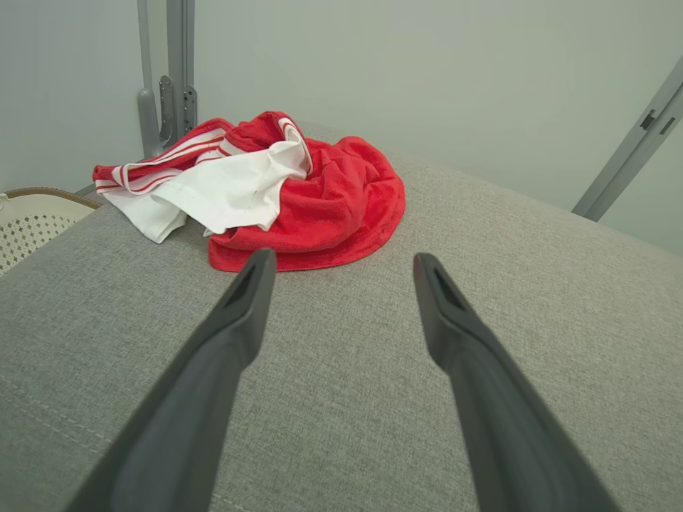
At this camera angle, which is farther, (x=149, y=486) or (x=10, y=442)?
(x=10, y=442)

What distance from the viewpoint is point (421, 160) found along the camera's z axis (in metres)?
0.46

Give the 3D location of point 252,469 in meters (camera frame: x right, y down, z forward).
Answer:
(-0.040, 0.097, 0.158)

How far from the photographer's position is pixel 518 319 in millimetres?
266

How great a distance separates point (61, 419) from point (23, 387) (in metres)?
0.03

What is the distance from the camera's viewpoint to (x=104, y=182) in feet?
0.81

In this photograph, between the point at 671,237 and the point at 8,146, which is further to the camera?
the point at 671,237

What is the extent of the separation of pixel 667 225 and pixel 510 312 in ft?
2.29

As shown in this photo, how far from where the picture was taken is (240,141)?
0.822ft

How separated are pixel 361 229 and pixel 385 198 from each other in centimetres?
4.5

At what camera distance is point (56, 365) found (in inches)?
6.45

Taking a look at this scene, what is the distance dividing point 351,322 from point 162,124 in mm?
712

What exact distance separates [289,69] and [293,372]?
63.1cm

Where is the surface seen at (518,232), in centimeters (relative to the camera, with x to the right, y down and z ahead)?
(18.4, -2.5, 36.5)

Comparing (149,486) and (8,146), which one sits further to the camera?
(8,146)

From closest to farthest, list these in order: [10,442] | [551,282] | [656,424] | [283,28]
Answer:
[10,442], [656,424], [551,282], [283,28]

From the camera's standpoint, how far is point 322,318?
8.97 inches

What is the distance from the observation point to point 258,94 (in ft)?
2.29

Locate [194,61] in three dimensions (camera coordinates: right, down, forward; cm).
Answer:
(-29.8, -39.6, 67.8)

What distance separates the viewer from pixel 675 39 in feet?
1.74

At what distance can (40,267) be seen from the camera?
0.20m

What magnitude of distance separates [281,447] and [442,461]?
83 mm

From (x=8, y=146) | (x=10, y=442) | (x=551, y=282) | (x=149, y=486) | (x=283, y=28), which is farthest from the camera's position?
(x=283, y=28)
